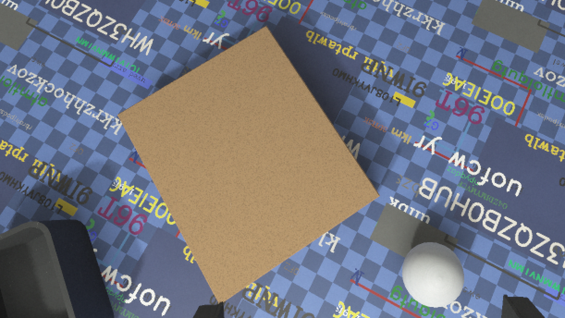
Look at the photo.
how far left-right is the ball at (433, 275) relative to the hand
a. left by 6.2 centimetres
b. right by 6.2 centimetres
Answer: b
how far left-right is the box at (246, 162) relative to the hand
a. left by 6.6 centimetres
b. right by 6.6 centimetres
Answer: a
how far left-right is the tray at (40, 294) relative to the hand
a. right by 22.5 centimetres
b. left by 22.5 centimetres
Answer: b
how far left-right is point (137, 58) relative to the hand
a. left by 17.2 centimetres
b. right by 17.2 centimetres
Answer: a
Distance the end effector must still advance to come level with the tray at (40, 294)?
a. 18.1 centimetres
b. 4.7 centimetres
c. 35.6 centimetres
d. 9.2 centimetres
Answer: a
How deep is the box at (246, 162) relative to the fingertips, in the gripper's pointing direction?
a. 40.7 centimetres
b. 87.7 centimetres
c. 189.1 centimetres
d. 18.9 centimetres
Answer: d
